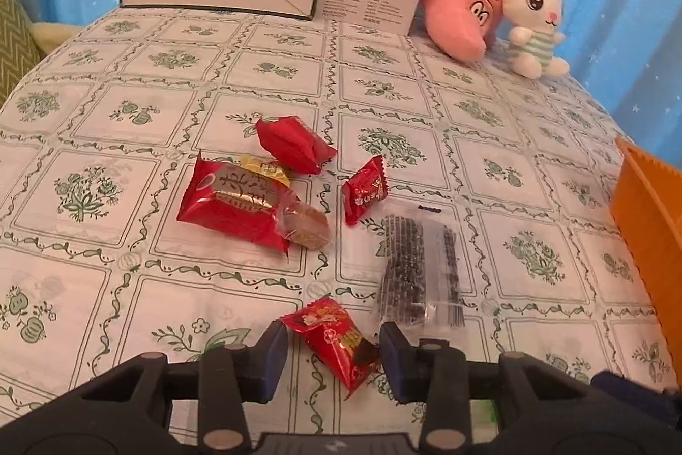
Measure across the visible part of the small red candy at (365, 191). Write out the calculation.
True size ≈ 2.1 cm
Edge pixels: (352, 176), (374, 201)
Size in pixels = sqrt((374 - 352)^2 + (201 - 176)^2) = 33 px
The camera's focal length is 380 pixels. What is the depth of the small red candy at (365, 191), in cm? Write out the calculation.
Depth = focal length * true size / size in pixels = 380 * 2.1 / 33 = 24.2 cm
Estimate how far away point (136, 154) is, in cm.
22.9
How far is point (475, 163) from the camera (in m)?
0.300
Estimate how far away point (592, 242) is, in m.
0.271
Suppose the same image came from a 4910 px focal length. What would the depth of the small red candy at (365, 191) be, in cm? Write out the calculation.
Depth = focal length * true size / size in pixels = 4910 * 2.1 / 33 = 312.5 cm
